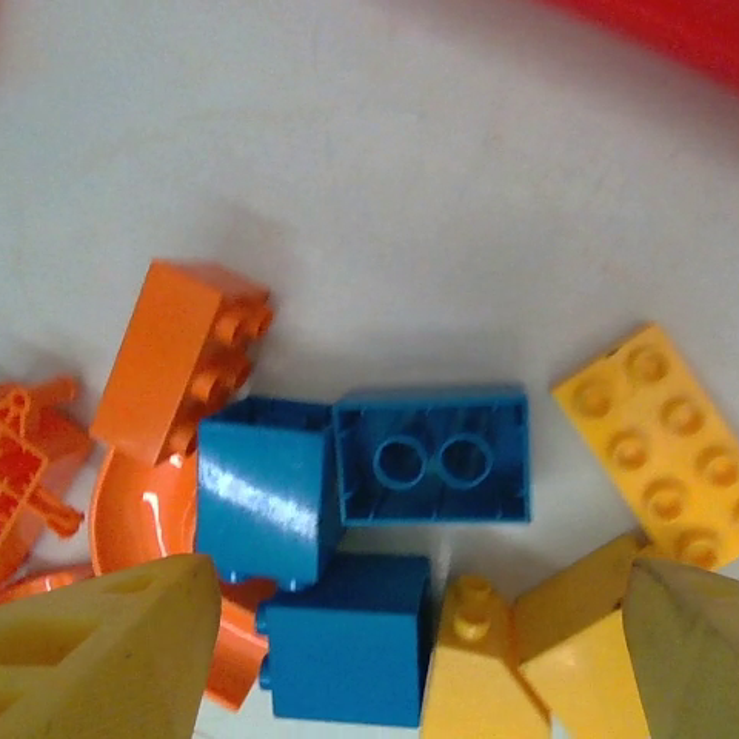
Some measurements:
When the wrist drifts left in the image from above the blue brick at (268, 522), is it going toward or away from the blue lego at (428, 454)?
Away from
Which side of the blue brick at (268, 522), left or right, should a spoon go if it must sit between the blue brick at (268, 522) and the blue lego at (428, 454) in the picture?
Right
